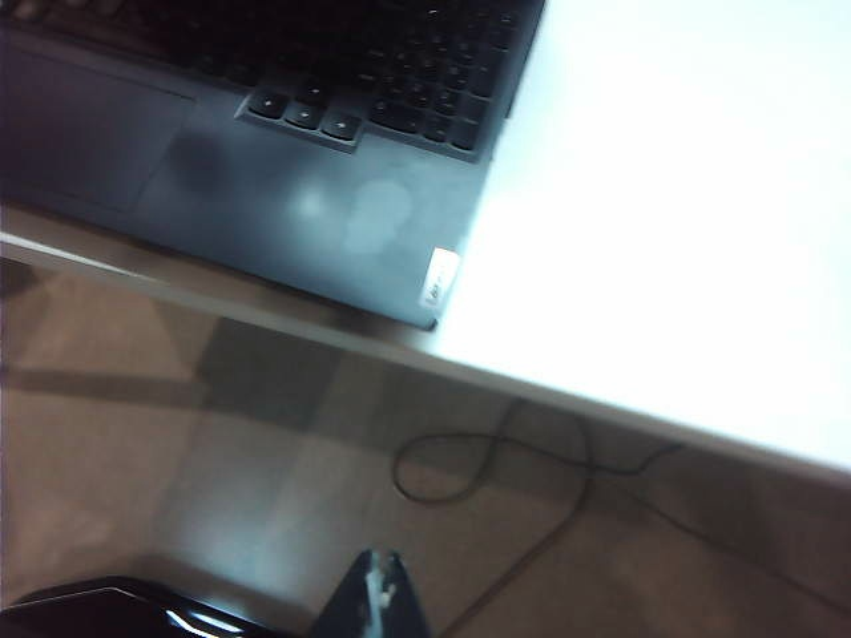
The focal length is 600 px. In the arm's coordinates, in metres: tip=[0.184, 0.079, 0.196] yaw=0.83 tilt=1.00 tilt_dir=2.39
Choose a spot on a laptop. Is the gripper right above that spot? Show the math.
Laptop: at (299, 145)
Where the gripper would land: (406, 585)
Gap right in the picture ~ -0.062 m
Gap up in the picture ~ 0.206 m
Picture right, in the arm's axes = (cos(yaw), sin(yaw)) = (cos(0.83), sin(0.83)) = (0.675, 0.738)
Picture up, in the arm's axes = (-sin(yaw), cos(yaw)) = (-0.738, 0.675)
Move = gap right * picture right + gap up * picture up = -0.062 * (0.675, 0.738) + 0.206 * (-0.738, 0.675) = (-0.194, 0.093) m
Goal = tip + move = (0.184, 0.079) + (-0.194, 0.093) = (-0.010, 0.172) m
Length of the move = sqrt((-0.194)**2 + 0.093**2) = 0.215 m
Lined up (within 0.02 m)? 0.215 >= 0.02, so no
